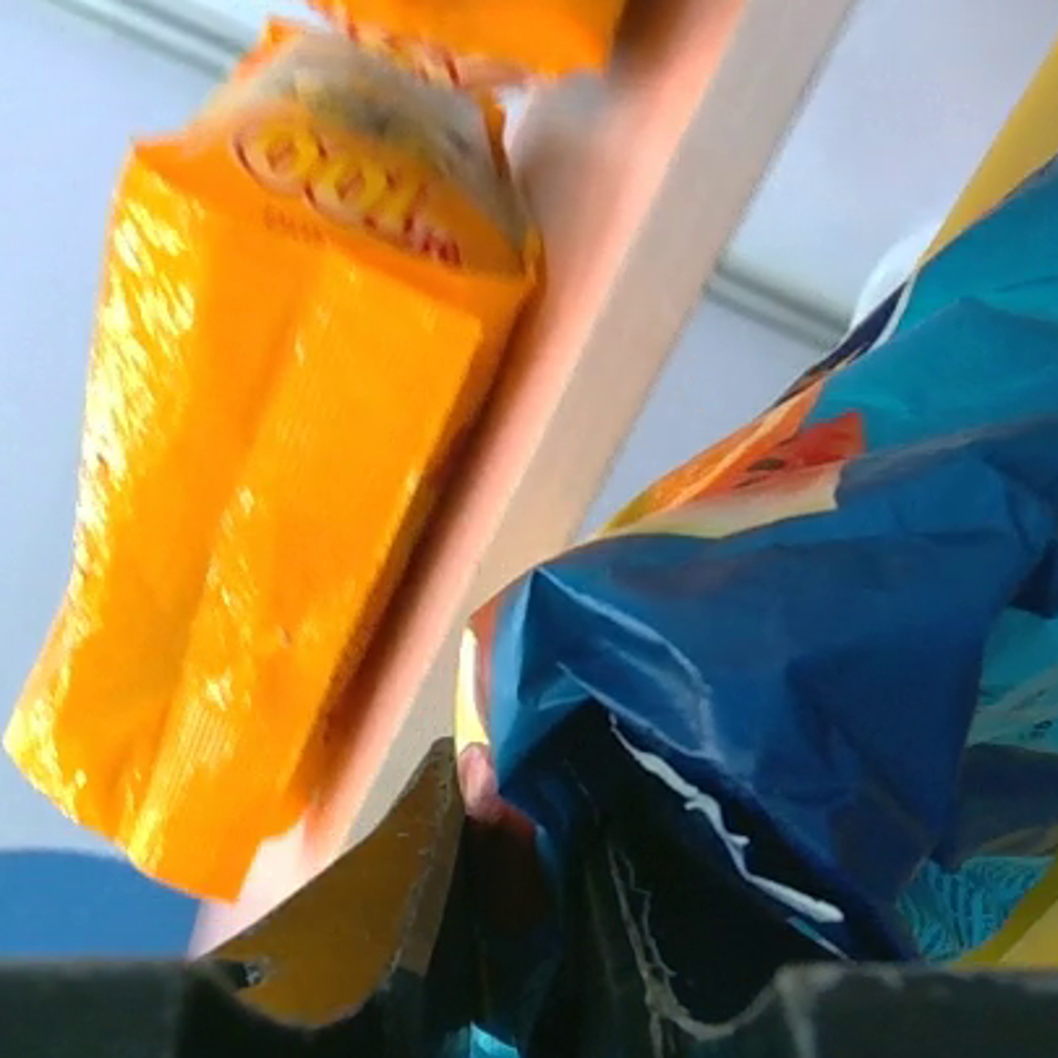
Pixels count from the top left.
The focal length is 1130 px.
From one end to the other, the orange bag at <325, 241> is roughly 150 mm.
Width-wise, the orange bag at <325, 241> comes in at 57 mm.
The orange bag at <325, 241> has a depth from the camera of 162 mm.
